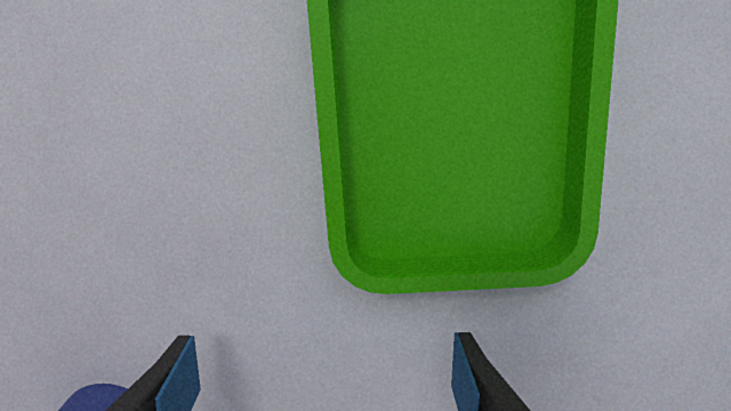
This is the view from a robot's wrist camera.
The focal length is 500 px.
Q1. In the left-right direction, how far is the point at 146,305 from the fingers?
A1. 7.0cm left, approximately.

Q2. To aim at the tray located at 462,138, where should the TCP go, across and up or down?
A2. 4.7cm right and 7.6cm up should do it.

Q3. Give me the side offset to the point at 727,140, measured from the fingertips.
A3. 13.9cm right, approximately.

